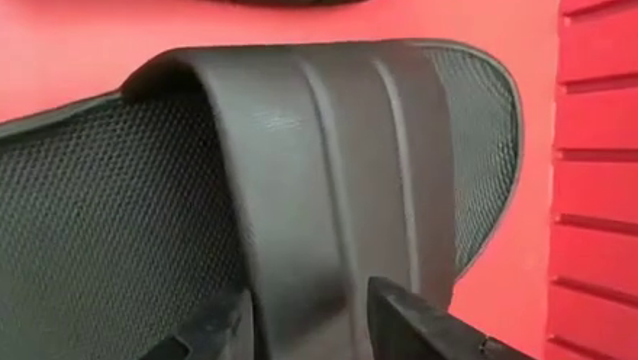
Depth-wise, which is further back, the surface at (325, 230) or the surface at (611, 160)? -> the surface at (611, 160)
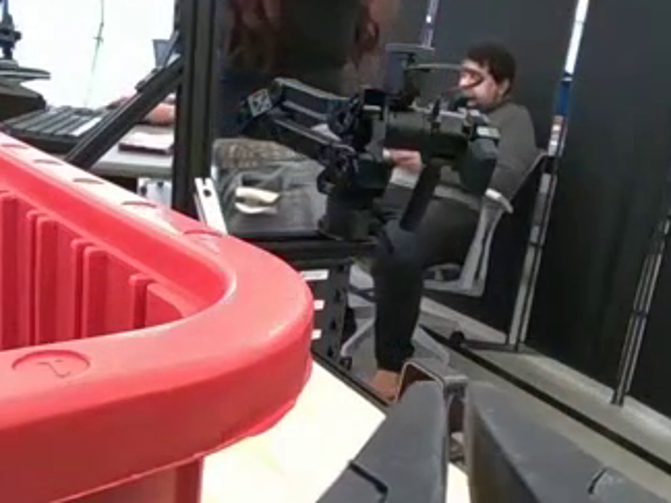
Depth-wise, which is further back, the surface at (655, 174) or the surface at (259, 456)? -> the surface at (655, 174)
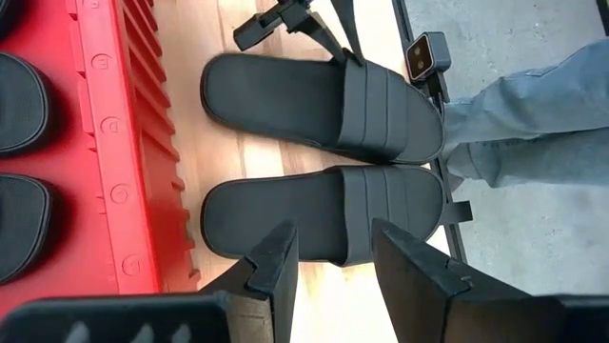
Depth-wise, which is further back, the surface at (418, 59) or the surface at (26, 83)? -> the surface at (418, 59)
